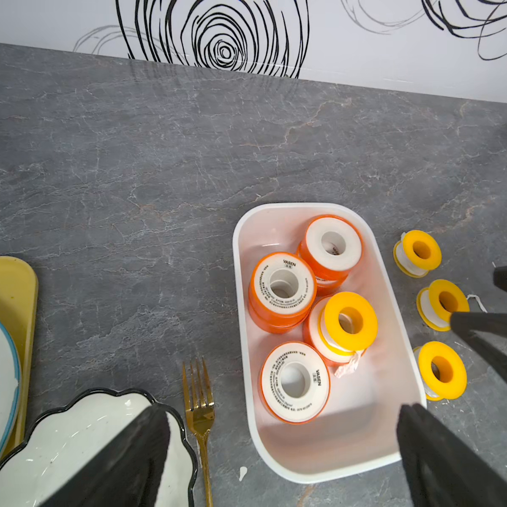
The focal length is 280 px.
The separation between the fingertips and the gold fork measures 21.5 cm.
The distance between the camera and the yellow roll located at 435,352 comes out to 32.7 cm.
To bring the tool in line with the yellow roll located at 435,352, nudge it right.
